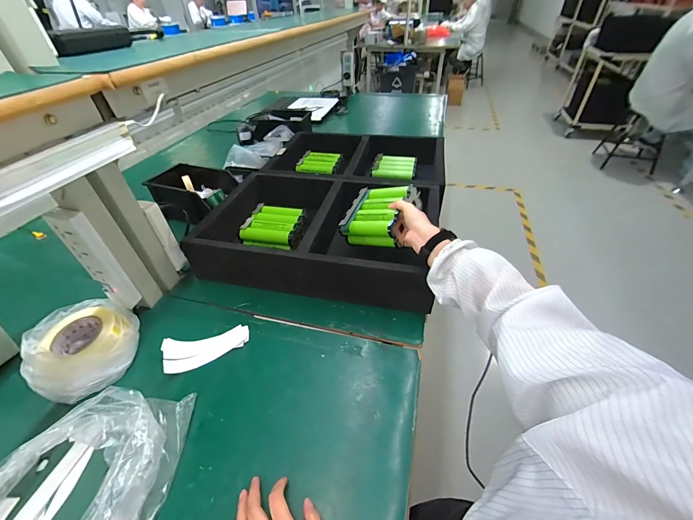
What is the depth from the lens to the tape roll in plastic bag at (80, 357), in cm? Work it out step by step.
Opposite edges: (19, 350), (137, 349)
Physical size across the view ~ 21.9 cm
Apparent size = sqrt((137 - 19)**2 + (350 - 349)**2) = 118 px
Focal length ~ 300 px
Depth = focal length * physical size / apparent size = 300 * 21.9 / 118 = 55.7 cm
